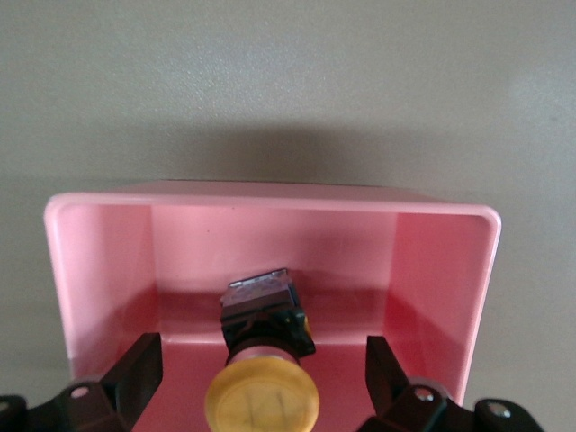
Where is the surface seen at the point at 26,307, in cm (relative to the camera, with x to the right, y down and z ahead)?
(-14.3, 4.9, 18.8)

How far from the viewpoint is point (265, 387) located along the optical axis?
111 mm

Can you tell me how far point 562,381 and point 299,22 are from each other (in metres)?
0.268

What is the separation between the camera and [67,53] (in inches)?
6.18

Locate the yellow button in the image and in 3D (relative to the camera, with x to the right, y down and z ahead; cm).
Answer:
[263,403], at (-0.9, 6.0, 11.2)

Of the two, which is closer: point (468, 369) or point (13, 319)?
point (468, 369)

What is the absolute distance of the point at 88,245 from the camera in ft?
0.390

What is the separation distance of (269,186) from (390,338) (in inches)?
4.38

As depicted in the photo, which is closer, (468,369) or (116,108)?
(468,369)

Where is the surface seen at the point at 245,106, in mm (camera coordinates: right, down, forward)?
(-22, -53, 168)

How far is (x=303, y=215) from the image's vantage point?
181 millimetres

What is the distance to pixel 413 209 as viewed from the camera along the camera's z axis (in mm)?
115

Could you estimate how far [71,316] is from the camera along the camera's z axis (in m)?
0.112

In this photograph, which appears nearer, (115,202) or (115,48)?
(115,202)

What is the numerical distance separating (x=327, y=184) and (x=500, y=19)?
0.373ft

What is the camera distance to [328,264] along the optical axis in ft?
0.622

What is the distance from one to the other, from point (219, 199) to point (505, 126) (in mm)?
155

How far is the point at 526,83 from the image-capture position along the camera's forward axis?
0.173 metres
